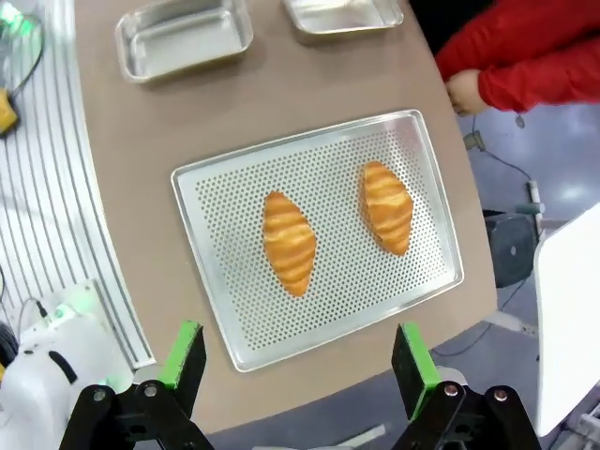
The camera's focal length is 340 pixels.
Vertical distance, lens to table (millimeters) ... 482
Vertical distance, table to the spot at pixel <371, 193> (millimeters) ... 31
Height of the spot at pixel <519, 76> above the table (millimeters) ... 110
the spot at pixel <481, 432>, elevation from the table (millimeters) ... 418
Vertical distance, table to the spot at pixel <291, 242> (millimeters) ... 49
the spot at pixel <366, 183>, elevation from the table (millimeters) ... 24
